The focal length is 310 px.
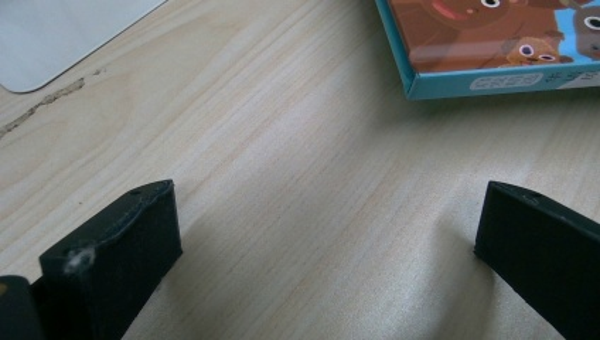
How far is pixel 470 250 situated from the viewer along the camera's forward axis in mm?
96

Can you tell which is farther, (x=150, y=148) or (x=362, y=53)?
(x=362, y=53)

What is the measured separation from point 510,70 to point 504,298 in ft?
0.214

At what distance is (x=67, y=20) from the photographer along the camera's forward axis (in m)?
0.143

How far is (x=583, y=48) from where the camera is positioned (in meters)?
0.086

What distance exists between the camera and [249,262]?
94mm

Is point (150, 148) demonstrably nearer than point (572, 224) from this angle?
No

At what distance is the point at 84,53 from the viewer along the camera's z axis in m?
0.134

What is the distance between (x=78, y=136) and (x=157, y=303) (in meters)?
0.072

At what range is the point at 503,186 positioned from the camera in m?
0.077

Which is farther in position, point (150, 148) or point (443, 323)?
point (150, 148)

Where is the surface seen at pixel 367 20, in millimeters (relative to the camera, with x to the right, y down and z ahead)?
(32, -70, 144)

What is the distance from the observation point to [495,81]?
86 mm

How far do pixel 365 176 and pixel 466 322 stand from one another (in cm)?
5.2

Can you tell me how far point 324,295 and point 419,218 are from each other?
39mm

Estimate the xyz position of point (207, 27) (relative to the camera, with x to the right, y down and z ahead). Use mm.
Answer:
(-43, -66, 142)

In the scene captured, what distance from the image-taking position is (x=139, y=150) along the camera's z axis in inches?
4.42

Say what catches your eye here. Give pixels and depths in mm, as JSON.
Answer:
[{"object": "blue-edged book", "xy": [488, 48], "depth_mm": 86}]
